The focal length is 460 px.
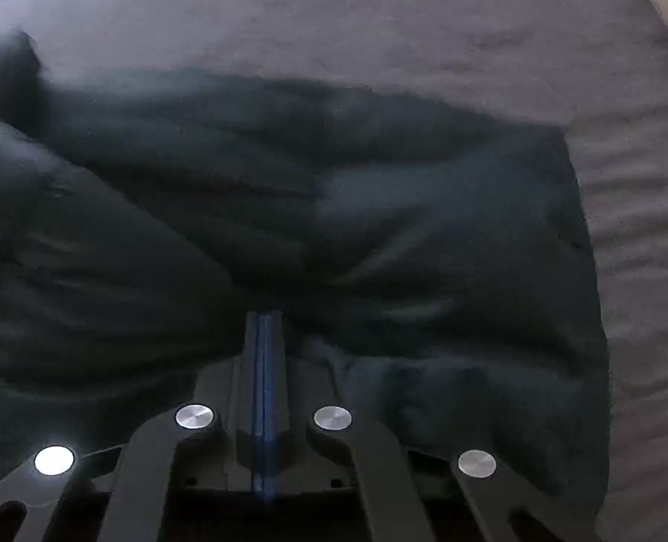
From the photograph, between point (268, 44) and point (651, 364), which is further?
point (268, 44)

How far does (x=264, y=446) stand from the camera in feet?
0.248

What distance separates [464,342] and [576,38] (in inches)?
6.09

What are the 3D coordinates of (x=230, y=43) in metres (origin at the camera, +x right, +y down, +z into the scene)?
(-0.060, -0.136, 0.245)

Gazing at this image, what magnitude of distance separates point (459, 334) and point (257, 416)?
3.44 inches

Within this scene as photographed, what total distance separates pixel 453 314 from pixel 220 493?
0.103 m

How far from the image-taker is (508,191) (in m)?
0.159

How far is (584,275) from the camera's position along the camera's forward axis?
149mm

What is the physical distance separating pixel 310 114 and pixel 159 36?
0.169 metres

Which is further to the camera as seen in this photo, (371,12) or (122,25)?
(122,25)

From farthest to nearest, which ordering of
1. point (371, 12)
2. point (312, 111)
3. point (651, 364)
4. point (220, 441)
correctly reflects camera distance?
point (371, 12) → point (312, 111) → point (651, 364) → point (220, 441)

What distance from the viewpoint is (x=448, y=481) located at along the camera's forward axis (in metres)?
0.072

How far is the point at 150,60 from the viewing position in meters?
0.261

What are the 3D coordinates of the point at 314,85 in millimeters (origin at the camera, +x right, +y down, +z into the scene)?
(-8, -86, 201)

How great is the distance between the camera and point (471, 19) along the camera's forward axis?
19.7 cm

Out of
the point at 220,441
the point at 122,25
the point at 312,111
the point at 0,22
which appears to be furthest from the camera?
the point at 0,22

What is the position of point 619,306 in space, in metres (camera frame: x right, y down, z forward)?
(0.106, 0.016, 0.145)

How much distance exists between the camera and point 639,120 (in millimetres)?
159

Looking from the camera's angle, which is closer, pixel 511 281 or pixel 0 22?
pixel 511 281

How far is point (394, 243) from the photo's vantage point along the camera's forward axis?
0.158 metres

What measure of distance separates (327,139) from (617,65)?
5.65 inches

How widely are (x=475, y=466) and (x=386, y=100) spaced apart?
15.6 cm

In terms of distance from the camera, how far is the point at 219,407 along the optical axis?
0.085 m
